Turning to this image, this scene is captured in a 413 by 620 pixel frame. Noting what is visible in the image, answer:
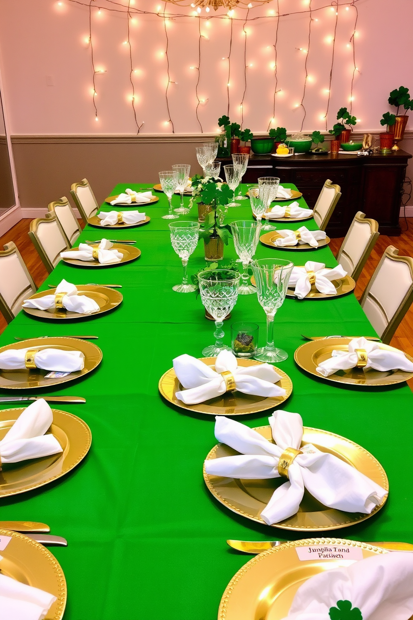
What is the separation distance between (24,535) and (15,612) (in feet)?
0.51

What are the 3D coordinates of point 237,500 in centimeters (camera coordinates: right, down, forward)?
(5, 29, 82)

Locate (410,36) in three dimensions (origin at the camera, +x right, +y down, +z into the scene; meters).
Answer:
(1.72, -2.30, 4.57)

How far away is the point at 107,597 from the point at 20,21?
5141mm

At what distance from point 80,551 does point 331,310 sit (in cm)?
104

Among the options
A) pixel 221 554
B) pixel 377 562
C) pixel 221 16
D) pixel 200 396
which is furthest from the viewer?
pixel 221 16

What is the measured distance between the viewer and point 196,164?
5.12 meters

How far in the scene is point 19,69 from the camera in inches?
191

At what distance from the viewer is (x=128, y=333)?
146cm

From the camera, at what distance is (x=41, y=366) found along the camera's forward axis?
48.0 inches

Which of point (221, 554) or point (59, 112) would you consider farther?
point (59, 112)

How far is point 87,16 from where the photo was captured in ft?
15.3

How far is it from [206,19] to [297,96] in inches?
39.8

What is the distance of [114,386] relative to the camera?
3.91 ft

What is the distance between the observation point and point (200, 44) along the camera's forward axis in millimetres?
4688

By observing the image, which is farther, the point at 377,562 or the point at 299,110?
the point at 299,110

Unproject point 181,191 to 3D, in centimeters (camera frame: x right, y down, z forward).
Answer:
(-12, -58, 268)

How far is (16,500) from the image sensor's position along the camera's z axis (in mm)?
854

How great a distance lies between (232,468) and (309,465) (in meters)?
0.12

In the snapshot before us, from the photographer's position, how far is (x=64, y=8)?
464 cm

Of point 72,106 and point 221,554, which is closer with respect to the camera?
point 221,554

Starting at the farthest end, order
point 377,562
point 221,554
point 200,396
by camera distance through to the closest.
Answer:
1. point 200,396
2. point 221,554
3. point 377,562

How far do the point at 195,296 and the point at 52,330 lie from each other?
474mm
